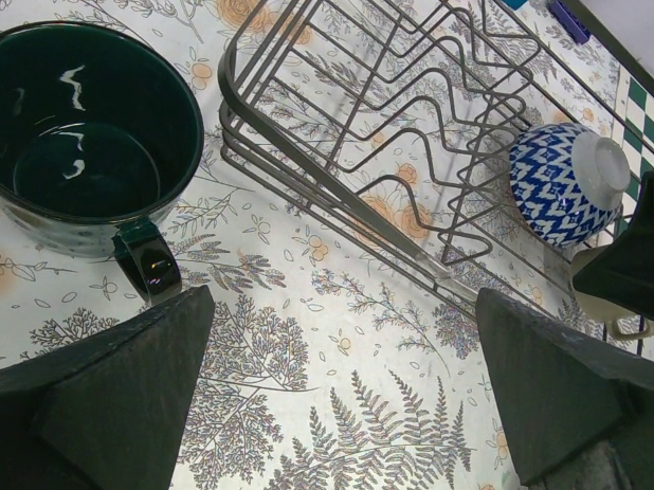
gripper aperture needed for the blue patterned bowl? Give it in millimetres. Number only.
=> 99
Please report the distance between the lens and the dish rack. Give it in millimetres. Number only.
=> 378
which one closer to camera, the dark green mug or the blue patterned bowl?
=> dark green mug
